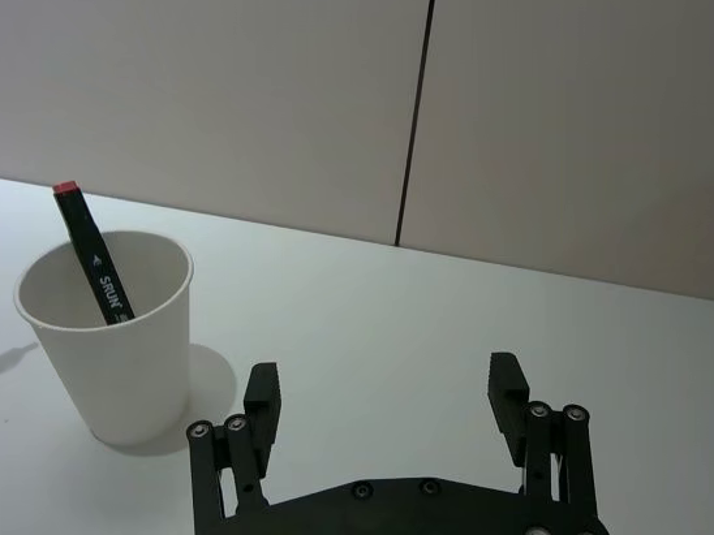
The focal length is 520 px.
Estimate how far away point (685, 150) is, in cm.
43.3
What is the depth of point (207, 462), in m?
0.14
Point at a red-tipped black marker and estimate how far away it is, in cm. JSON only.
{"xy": [86, 241], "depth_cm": 29.7}
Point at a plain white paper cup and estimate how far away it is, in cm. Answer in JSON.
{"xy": [124, 372], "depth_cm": 27.0}
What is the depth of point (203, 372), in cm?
37.7
